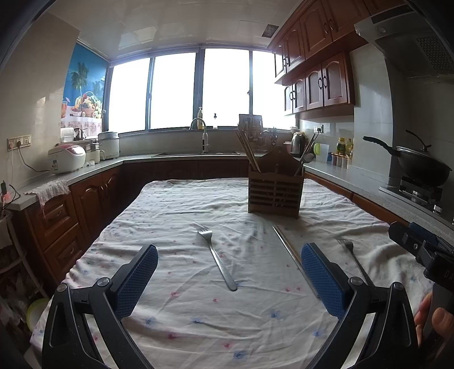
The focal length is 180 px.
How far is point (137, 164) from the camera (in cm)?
147.9
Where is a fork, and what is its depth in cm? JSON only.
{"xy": [205, 233], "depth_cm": 39.0}
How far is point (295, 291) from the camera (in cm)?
23.3
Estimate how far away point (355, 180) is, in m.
0.762
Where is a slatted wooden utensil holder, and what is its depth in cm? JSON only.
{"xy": [273, 192], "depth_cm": 49.4}
